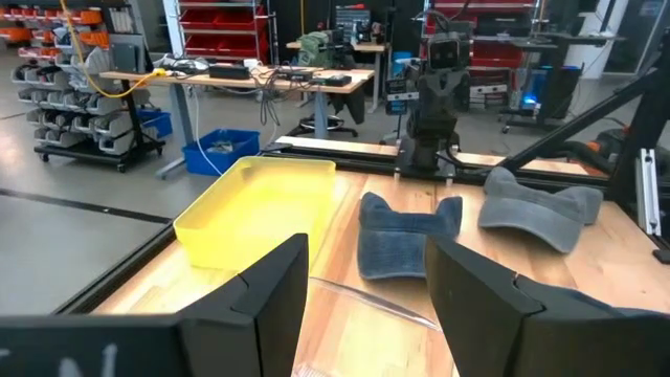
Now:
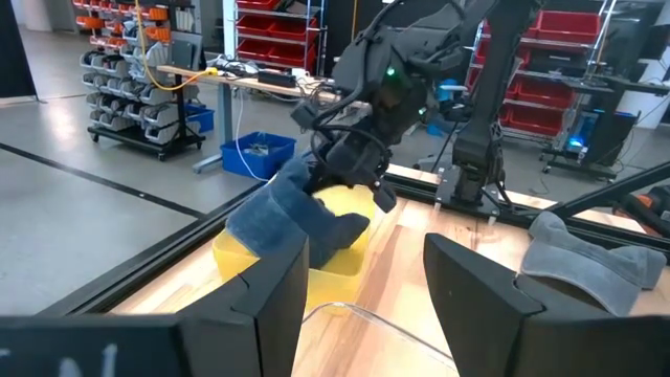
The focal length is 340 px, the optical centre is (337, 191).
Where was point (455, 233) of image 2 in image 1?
[415, 199]
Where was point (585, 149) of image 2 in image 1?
[539, 105]
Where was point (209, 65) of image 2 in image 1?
[156, 66]
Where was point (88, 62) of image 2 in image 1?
[21, 77]
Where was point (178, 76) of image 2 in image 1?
[125, 82]
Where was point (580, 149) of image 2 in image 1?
[534, 106]
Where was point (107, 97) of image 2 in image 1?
[50, 113]
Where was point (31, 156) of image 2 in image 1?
out of view
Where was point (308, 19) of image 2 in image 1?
[254, 7]
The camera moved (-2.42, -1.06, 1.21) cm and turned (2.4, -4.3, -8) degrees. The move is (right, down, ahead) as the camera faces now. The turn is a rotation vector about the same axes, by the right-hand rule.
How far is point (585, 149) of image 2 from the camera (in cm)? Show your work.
Same point in image 1: (539, 105)
Lens distortion: small
Without the rotation = (539, 105) rotated by (-2.4, 4.3, 8) degrees = (583, 148)
Parallax in x = 583 - 585 = -2 px, too small to triangulate
Depth ≈ 335.4 cm
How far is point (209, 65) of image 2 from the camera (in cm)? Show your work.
Same point in image 1: (156, 66)
Lens distortion: small
Without the rotation = (156, 66) rotated by (-2.4, 4.3, 8) degrees = (207, 65)
Parallax in x = 207 - 209 = -2 px, too small to triangulate
Depth ≈ 242.8 cm
